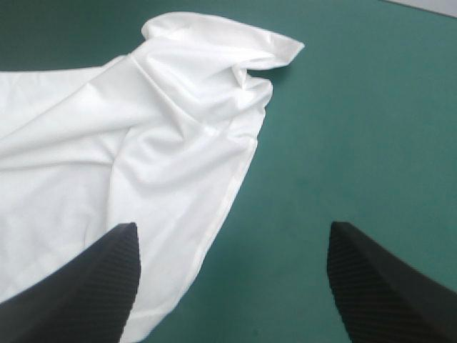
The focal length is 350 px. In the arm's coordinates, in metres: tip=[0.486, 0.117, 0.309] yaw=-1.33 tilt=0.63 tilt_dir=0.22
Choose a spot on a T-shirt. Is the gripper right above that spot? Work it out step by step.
T-shirt: pixel (143, 143)
Spot straight below the gripper: (223, 250)
Gap right in the image ≈ -0.079 m
Gap up in the image ≈ 0.098 m
Image right, in the arm's axes = (cos(yaw), sin(yaw)) = (cos(-1.33), sin(-1.33)) = (0.238, -0.971)
Image up, in the arm's axes = (-sin(yaw), cos(yaw)) = (0.971, 0.238)
Move = gap right * image right + gap up * image up = -0.079 * (0.238, -0.971) + 0.098 * (0.971, 0.238) = (0.076, 0.100) m
New position = tip + move = (0.486, 0.117) + (0.076, 0.100) = (0.562, 0.217) m
Distance to move = sqrt(0.076^2 + 0.100^2) = 0.126 m
Lined up (within 0.02 m)? 0.126 >= 0.02, so no
